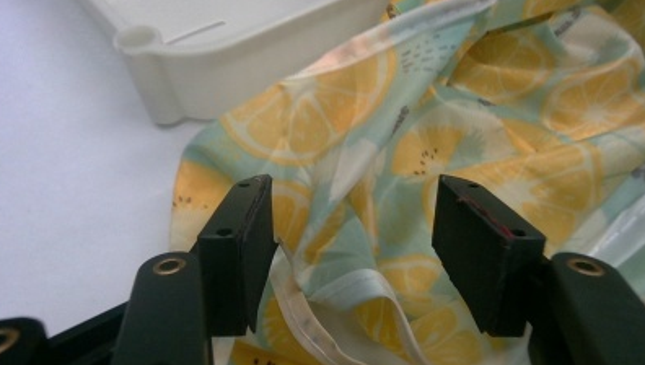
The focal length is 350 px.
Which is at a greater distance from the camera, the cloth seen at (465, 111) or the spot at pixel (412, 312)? Probably the cloth seen at (465, 111).
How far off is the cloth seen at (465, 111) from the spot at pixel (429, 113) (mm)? 13 mm or so.
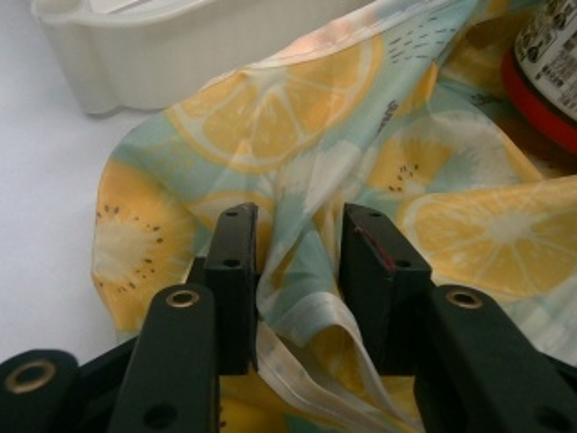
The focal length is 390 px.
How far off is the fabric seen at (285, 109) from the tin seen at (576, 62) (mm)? 73 mm or so.
